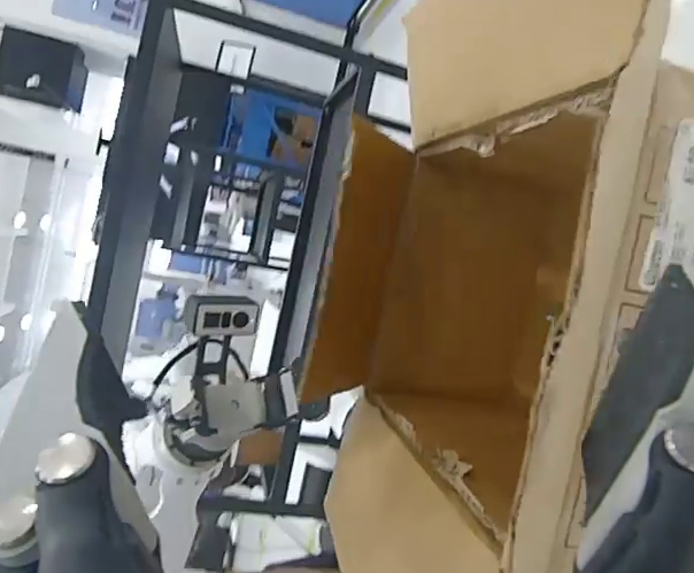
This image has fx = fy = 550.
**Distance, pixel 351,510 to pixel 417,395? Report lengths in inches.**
4.6

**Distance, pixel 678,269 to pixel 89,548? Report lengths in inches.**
3.7

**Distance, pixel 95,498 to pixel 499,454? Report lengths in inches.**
14.2

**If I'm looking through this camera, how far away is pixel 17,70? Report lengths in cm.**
337.8

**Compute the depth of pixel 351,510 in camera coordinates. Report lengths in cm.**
46.0

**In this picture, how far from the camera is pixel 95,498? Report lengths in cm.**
7.7

